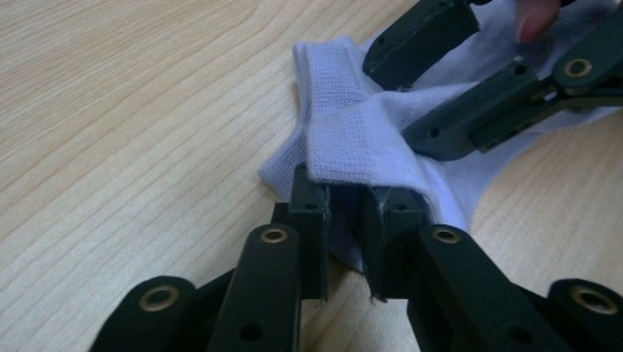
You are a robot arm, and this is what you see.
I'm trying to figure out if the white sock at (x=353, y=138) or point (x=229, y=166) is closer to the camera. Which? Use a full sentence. Between the white sock at (x=353, y=138) and point (x=229, y=166), the one more in the foreground is the white sock at (x=353, y=138).
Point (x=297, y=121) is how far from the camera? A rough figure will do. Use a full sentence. The distance between the lens and point (x=297, y=121) is 13 centimeters.
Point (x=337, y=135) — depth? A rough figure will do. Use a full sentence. The picture puts point (x=337, y=135) at a depth of 8 centimeters.
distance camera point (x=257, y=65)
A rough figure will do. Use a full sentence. Seen from the camera, point (x=257, y=65) lies at a depth of 14 centimeters.
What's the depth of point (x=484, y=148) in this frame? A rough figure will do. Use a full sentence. Looking through the camera, point (x=484, y=148) is about 9 centimeters away.
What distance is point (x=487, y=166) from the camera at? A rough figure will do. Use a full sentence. From the lens, point (x=487, y=166) is about 13 centimeters away.
